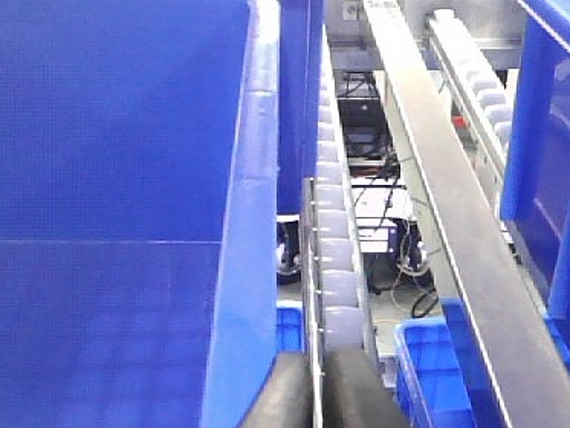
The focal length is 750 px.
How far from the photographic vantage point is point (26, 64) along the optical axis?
425mm

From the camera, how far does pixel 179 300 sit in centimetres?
43.7

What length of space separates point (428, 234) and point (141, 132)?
19.1 centimetres

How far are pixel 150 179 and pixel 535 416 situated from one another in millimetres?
261

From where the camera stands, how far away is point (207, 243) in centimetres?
48.2

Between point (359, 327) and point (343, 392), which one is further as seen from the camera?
point (359, 327)

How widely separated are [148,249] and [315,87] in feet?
0.50

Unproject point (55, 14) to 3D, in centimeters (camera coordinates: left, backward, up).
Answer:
(12.2, -41.0, 10.7)

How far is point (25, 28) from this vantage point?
1.357 ft

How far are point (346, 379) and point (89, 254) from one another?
392mm

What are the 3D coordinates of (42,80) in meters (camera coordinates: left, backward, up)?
(0.135, -0.429, 0.075)

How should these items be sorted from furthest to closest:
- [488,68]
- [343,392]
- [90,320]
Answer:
1. [488,68]
2. [90,320]
3. [343,392]

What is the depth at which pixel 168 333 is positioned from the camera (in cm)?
41.3

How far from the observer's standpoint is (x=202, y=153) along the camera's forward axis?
45.0 centimetres

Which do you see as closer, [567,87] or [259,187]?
[259,187]

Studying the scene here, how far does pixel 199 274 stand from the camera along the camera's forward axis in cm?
45.7

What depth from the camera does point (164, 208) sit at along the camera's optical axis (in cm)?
47.1

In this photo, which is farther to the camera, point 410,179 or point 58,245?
point 410,179

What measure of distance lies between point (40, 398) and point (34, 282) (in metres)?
0.10

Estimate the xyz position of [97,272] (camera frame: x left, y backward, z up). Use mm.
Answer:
(113, -459, -35)

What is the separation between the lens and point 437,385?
3.338 feet

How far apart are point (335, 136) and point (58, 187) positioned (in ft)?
0.89

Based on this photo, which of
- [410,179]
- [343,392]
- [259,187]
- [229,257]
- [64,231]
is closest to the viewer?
[343,392]
